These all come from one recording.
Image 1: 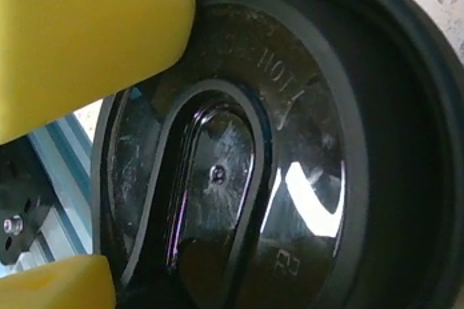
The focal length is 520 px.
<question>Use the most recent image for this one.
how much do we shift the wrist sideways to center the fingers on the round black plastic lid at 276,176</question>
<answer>Probably 0.6 centimeters to the left.</answer>
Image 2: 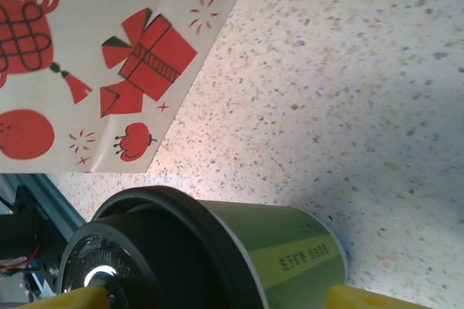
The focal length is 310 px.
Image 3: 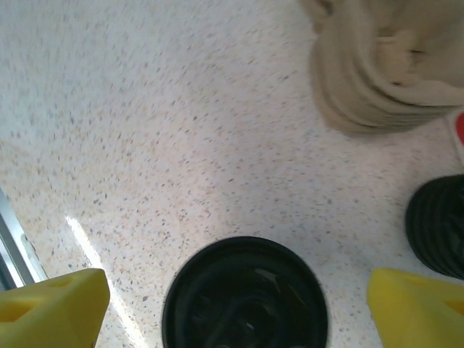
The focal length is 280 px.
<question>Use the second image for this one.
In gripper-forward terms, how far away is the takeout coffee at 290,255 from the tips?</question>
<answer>Approx. 1.6 centimeters.</answer>
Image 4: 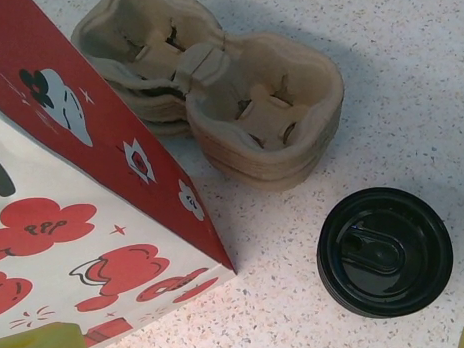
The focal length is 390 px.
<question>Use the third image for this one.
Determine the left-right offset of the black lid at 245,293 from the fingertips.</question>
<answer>That's 0.5 centimeters to the right.</answer>
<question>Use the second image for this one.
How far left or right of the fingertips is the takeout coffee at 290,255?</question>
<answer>Around 2.5 centimeters to the right.</answer>
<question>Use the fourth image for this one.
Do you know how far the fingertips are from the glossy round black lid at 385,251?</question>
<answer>I'd put it at 20.8 centimeters.</answer>
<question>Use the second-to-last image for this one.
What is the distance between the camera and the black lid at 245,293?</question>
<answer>The depth is 13.9 centimeters.</answer>
